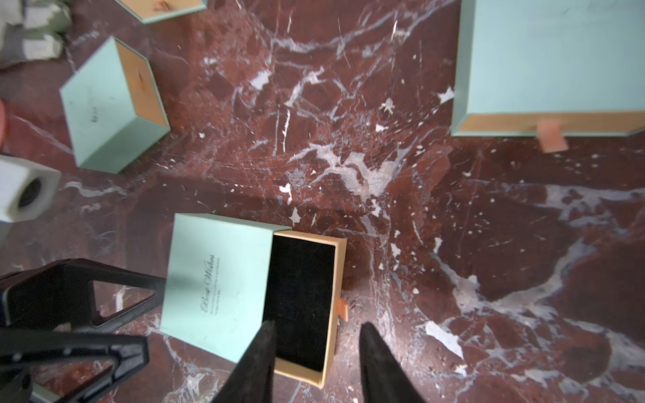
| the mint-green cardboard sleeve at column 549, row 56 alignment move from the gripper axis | Right by 12 cm; up by 10 cm |
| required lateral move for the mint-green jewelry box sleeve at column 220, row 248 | Left |
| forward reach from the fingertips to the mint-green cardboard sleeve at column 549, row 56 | 7 cm |
